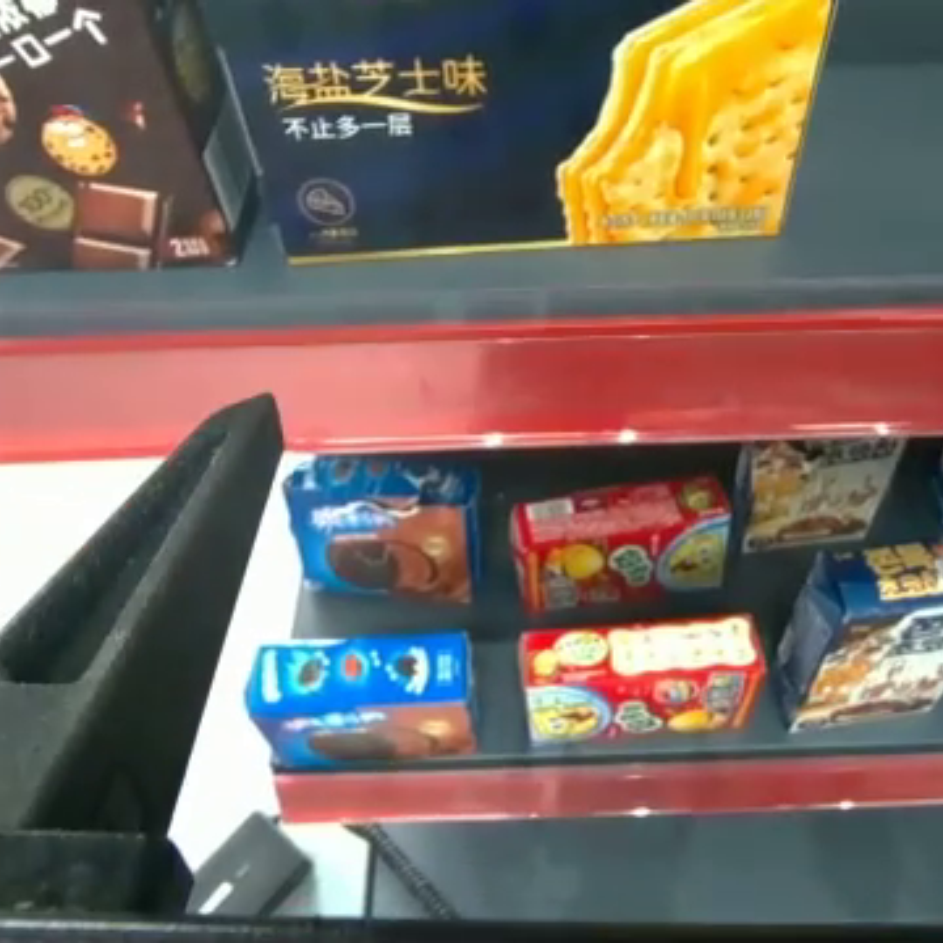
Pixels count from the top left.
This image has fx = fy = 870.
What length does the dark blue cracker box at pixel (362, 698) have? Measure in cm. I'd put the dark blue cracker box at pixel (362, 698) at 13cm.
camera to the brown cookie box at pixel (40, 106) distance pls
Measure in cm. Estimated at 21cm.
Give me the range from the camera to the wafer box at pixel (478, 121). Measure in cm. Close to 22cm.
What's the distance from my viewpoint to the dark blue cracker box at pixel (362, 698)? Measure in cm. Its depth is about 49cm.
